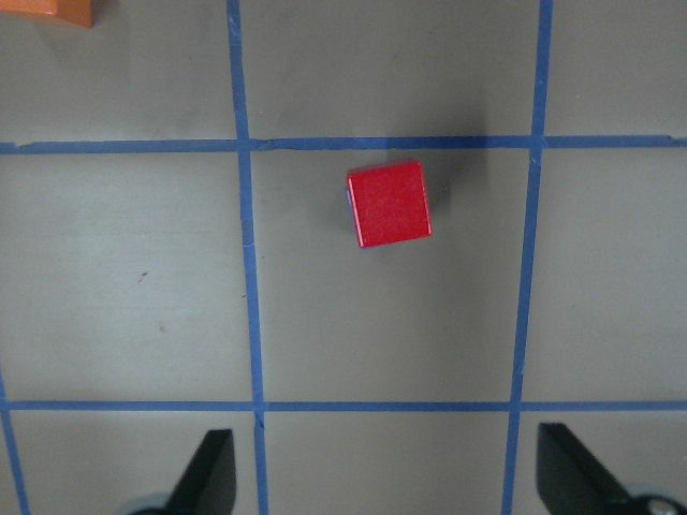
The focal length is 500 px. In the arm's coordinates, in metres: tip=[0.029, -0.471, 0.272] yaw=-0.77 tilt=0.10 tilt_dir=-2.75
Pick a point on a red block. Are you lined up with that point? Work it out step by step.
Red block: pixel (388, 192)
Spot straight below the gripper: (372, 267)
Error right in the picture ≈ 0.010 m
Error up in the picture ≈ 0.067 m
Picture right, in the arm's axes = (cos(yaw), sin(yaw)) = (cos(-0.77), sin(-0.77)) = (0.718, -0.696)
Picture up, in the arm's axes = (-sin(yaw), cos(yaw)) = (0.696, 0.718)
Move = error right * picture right + error up * picture up = 0.010 * (0.718, -0.696) + 0.067 * (0.696, 0.718) = (0.054, 0.041) m
New position = tip + move = (0.029, -0.471) + (0.054, 0.041) = (0.083, -0.430) m
Length of the move = sqrt(0.054^2 + 0.041^2) = 0.068 m
Lined up (within 0.02 m)? 0.068 >= 0.02, so no
